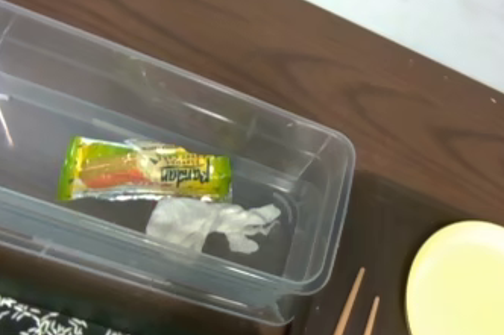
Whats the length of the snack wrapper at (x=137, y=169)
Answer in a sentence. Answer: The real-world length of the snack wrapper at (x=137, y=169) comes to approximately 13.2 cm.
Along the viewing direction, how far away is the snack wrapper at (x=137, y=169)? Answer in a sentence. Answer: Looking through the camera, the snack wrapper at (x=137, y=169) is about 40.9 cm away.
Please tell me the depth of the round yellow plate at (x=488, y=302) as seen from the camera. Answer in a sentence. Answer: From the lens, the round yellow plate at (x=488, y=302) is about 48.1 cm away.
